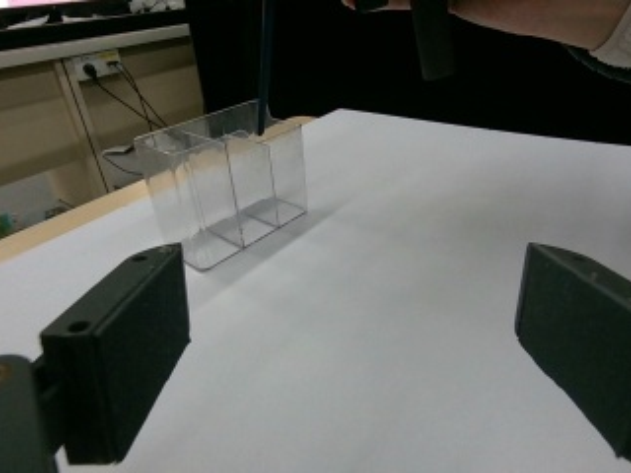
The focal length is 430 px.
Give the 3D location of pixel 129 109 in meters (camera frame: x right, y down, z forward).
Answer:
(-0.716, -0.490, 1.646)

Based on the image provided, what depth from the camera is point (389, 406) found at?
22.7 centimetres

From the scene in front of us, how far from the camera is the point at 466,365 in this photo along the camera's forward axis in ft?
0.81

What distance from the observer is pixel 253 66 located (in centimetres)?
138.8

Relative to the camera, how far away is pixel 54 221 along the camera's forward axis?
1.613ft

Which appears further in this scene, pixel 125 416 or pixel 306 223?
pixel 306 223

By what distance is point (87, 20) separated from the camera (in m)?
1.50

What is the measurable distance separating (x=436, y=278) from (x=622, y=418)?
0.25 meters

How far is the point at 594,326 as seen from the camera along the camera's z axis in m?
0.08

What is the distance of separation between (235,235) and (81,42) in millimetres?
1488

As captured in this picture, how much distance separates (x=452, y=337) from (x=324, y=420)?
3.85 inches

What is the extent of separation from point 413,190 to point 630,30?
21.9cm

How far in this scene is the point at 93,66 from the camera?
1.51 metres

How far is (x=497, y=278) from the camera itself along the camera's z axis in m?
0.31

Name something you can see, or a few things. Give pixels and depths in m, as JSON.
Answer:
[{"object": "box", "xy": [227, 182], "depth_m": 0.329}]

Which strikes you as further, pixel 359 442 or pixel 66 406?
pixel 359 442

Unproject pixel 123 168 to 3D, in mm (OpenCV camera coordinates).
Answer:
(-769, -273, 1716)

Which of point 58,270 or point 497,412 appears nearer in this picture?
point 497,412
